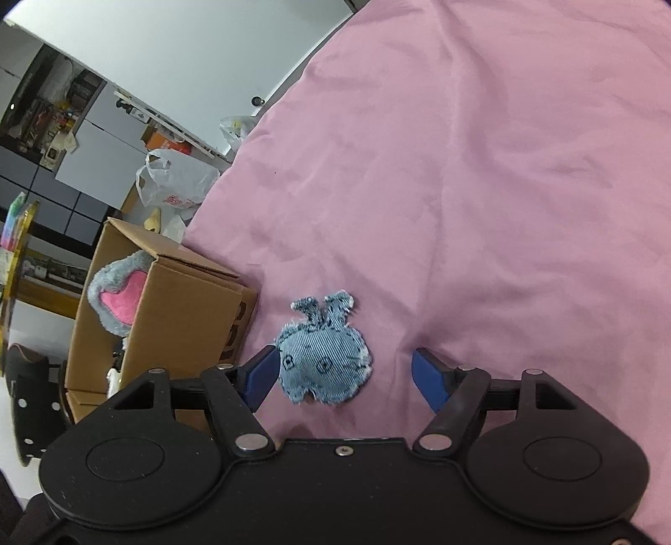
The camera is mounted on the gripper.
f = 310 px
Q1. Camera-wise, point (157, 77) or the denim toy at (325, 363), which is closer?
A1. The denim toy at (325, 363).

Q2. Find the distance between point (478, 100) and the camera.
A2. ~16.2 centimeters.

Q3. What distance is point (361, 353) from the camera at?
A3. ~16.6 centimeters.

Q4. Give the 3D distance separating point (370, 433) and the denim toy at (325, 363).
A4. ~4.6 centimeters.

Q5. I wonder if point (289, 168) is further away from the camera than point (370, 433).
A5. Yes.

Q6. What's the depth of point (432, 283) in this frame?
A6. ~15.3 centimeters.

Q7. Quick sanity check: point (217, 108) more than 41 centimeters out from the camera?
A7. Yes.

